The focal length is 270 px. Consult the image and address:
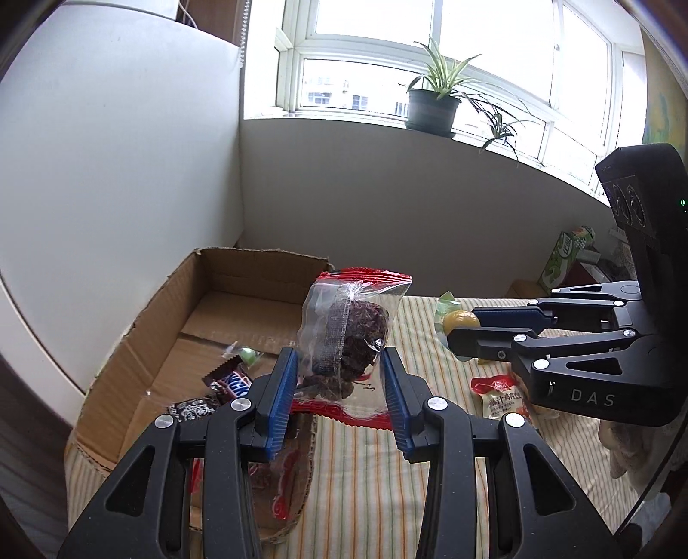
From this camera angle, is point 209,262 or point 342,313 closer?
point 342,313

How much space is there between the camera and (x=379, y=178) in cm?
64.8

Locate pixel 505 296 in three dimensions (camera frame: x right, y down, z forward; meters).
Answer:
(0.667, 0.045, 0.907)

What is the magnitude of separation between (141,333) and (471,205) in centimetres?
81.2

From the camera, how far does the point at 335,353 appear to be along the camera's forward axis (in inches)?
4.40

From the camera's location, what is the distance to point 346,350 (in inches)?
4.44

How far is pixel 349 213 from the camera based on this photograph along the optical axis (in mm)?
707

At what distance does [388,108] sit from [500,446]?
1518 mm

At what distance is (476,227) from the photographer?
0.734m

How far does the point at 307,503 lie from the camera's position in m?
0.144

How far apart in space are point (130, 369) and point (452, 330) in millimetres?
255

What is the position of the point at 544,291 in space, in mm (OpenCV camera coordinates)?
(826, 23, 827)

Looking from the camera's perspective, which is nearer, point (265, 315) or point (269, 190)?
point (265, 315)

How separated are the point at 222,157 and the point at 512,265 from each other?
0.973 meters

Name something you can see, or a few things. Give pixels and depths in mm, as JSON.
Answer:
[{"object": "yellow snack", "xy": [460, 320], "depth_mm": 151}, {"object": "red pouch", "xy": [501, 395], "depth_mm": 213}, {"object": "cardboard box", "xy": [171, 310], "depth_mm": 235}, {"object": "chocolate bar", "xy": [229, 380], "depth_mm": 199}, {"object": "potted plant", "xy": [432, 107], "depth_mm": 534}]

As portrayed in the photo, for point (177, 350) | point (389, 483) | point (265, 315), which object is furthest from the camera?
point (265, 315)

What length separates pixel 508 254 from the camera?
79.2 centimetres

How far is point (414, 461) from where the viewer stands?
0.066 meters
